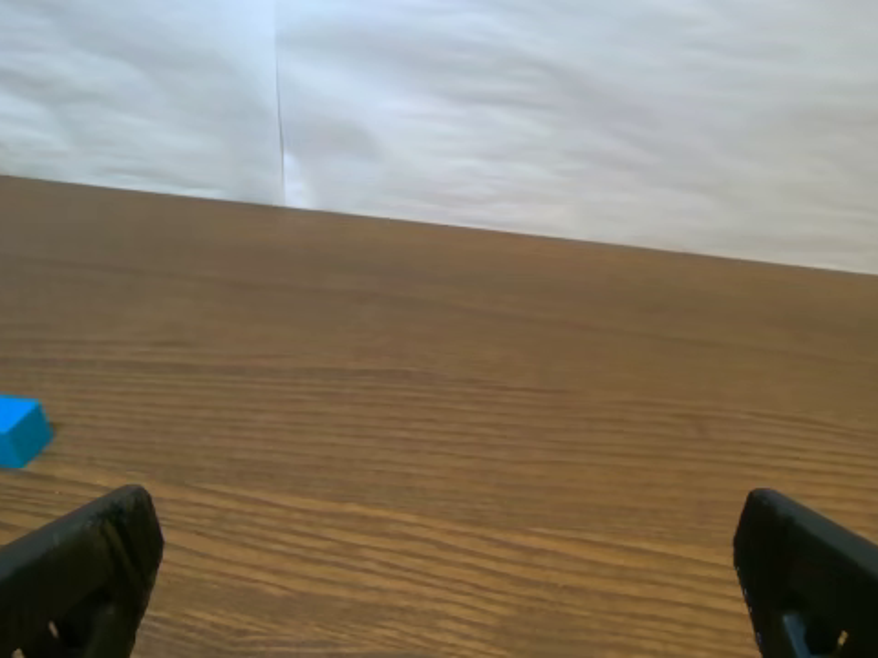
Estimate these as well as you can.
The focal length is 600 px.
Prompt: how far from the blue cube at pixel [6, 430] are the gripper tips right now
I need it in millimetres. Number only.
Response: 306

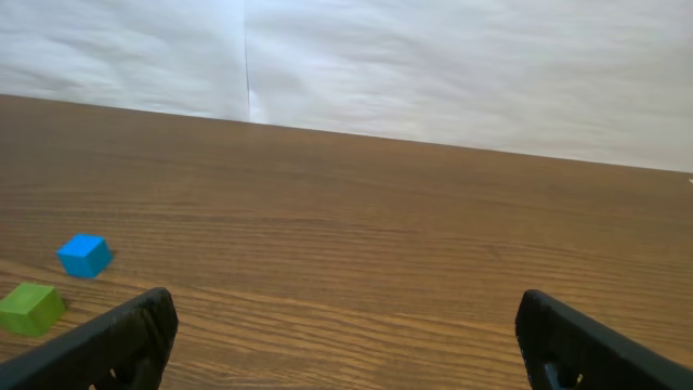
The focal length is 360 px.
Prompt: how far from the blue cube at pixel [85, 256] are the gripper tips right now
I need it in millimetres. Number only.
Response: 305

